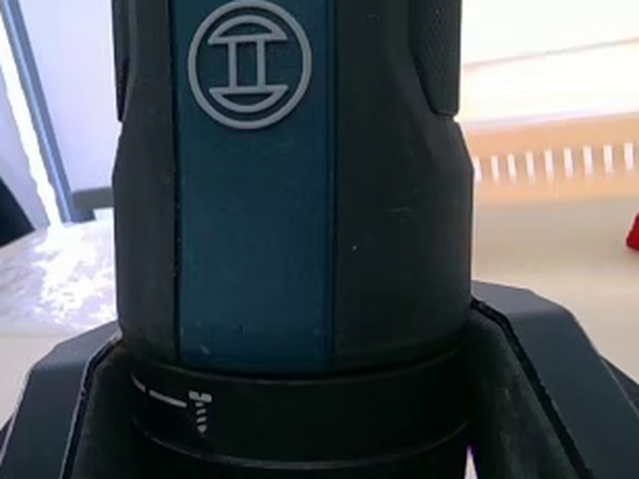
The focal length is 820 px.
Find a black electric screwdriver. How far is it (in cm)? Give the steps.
Pixel: (293, 175)
Endpoints: (117, 234), (470, 228)
Apparent size = √((470 − 117)² + (234 − 228)²) = 353 px
Actual size ≈ 3.5 cm
Depth = focal length × actual size / apparent size = 820 × 3.5 / 353 = 8.1 cm
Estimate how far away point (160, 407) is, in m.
0.083
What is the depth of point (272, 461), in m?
0.079
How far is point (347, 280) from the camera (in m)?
0.076
